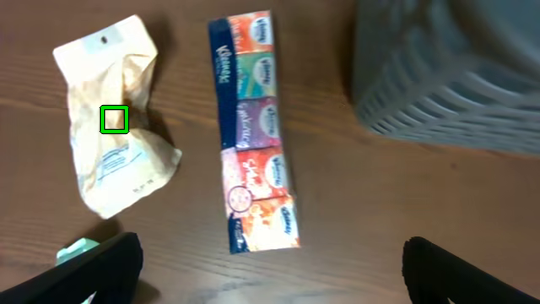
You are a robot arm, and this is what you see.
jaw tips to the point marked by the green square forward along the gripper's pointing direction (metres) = 0.21
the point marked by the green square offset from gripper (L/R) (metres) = left: 0.17
